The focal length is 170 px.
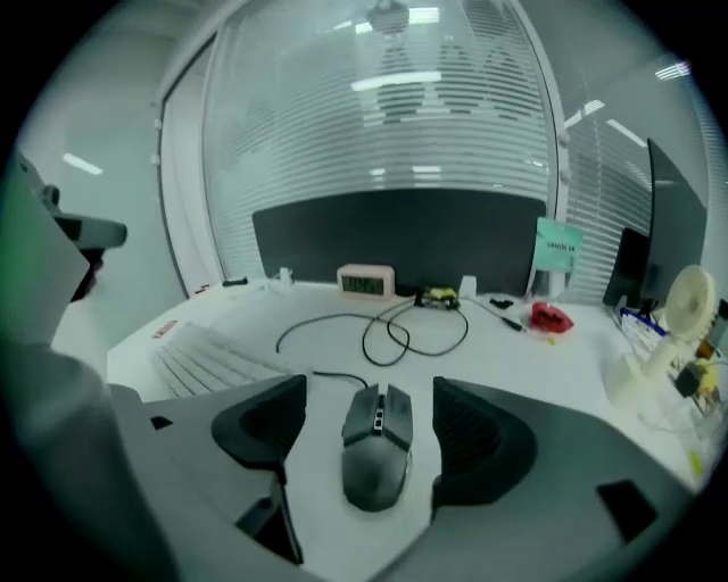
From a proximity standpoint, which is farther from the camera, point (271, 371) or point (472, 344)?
point (472, 344)

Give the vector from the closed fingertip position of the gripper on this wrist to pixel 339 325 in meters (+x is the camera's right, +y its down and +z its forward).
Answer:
(-0.045, 0.019, 0.234)

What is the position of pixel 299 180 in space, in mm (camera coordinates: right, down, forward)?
(-205, -345, 465)

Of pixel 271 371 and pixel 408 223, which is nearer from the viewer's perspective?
pixel 271 371

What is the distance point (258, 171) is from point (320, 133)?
0.27m

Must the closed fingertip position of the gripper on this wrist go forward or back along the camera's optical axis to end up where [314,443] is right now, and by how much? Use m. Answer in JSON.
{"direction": "forward", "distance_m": 0.040}

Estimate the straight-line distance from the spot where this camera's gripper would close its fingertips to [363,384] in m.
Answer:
0.13

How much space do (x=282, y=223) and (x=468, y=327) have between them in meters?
0.56

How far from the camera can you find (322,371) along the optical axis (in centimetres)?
24.0

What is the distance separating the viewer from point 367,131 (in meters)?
0.36

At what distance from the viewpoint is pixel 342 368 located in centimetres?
24.3

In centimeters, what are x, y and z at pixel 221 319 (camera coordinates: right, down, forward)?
(-38.8, 8.1, 38.0)

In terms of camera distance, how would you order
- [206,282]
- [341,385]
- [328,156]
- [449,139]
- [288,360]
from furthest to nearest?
[206,282] → [328,156] → [449,139] → [288,360] → [341,385]

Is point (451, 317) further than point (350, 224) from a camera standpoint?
No

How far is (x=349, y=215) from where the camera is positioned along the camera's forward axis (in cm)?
41.3

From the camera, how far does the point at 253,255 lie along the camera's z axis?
2.107 ft

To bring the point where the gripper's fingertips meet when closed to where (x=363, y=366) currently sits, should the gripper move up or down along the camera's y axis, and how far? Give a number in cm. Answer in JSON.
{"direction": "down", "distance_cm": 6.2}

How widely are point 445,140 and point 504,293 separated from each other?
411 millimetres

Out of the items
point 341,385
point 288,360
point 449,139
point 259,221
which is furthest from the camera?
point 259,221

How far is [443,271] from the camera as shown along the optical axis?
395 millimetres

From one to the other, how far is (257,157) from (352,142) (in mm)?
372

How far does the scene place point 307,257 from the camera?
501 millimetres

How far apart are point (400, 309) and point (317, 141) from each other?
0.53m

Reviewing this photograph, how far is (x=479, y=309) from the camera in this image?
1.131 feet

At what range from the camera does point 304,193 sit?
47.9cm

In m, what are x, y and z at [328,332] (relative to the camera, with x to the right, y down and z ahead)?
(-0.072, 0.082, 0.323)

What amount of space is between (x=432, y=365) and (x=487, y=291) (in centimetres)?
27.4
